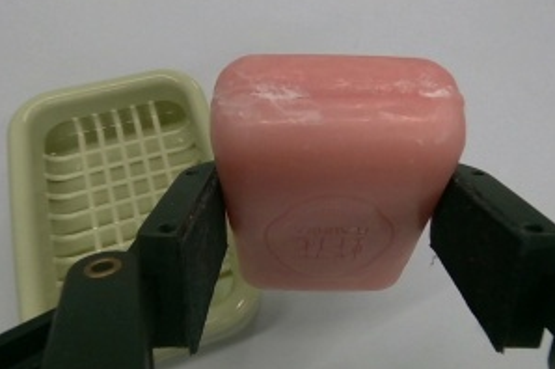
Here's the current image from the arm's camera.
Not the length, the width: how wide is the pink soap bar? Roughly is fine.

5 cm

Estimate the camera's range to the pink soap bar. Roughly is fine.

8 cm

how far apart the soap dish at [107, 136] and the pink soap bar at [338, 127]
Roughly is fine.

15 cm

